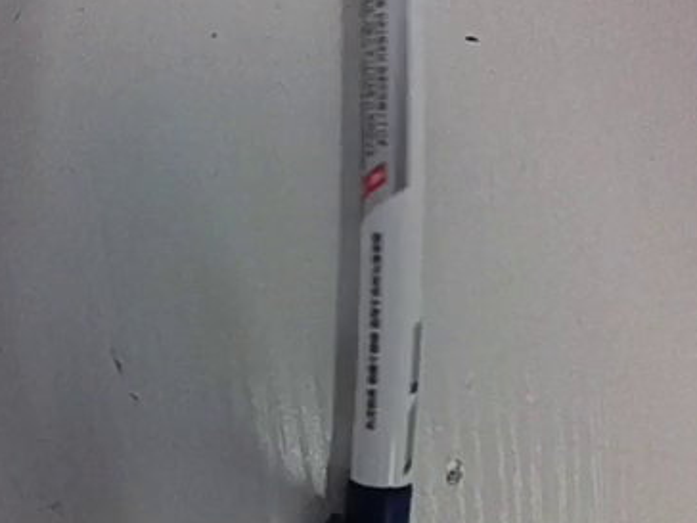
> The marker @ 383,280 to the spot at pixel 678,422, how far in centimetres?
8.5
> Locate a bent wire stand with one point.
not in this picture
